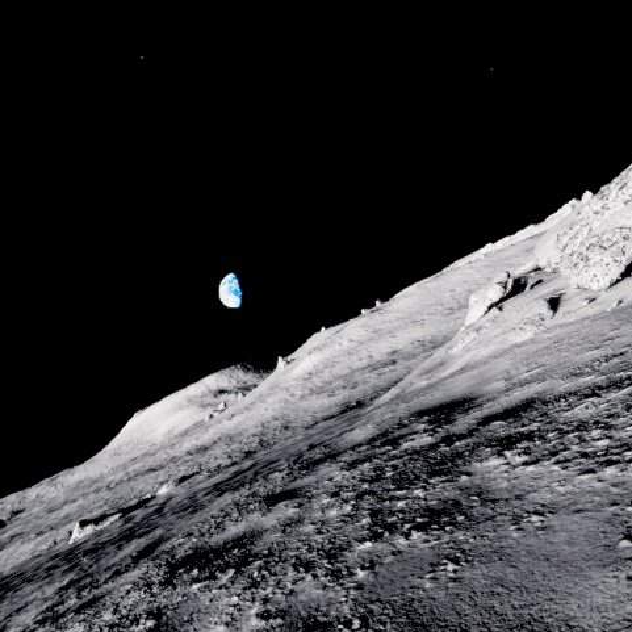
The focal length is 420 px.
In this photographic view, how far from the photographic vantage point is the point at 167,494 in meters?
31.8

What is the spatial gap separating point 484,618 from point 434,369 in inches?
293

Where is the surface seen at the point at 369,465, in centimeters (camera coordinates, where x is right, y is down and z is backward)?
(47, 132, -379)

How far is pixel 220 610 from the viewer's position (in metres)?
2.19

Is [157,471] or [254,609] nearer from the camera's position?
[254,609]

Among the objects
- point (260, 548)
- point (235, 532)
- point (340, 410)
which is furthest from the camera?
point (340, 410)

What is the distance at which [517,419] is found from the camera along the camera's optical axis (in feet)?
9.56

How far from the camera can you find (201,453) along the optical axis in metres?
52.7

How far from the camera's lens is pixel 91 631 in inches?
117

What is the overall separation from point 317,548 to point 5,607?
8.55 m

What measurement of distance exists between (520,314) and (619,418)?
5591 millimetres

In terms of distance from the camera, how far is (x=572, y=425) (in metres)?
2.35

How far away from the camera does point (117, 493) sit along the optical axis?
55.1 m

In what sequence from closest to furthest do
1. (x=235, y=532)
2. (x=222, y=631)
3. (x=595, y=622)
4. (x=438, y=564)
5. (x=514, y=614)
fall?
1. (x=595, y=622)
2. (x=514, y=614)
3. (x=438, y=564)
4. (x=222, y=631)
5. (x=235, y=532)

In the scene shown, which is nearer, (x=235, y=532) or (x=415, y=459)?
(x=415, y=459)

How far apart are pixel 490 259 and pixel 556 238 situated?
244 ft

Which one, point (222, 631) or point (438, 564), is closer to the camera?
point (438, 564)

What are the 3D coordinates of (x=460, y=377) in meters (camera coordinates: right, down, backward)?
(1.96, 0.84, -5.83)

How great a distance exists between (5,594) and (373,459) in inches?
470

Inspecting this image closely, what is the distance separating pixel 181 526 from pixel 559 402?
17.3 ft

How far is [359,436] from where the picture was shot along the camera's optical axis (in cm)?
557

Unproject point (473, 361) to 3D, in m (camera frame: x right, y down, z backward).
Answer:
(2.57, 0.75, -7.00)

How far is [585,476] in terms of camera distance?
1.79m
